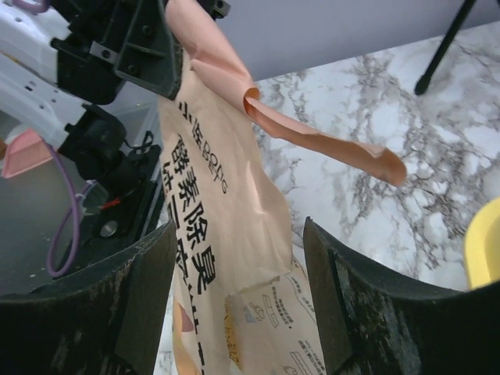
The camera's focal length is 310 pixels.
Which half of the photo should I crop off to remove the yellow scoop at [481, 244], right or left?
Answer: Right.
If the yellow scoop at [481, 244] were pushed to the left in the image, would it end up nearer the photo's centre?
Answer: Yes.
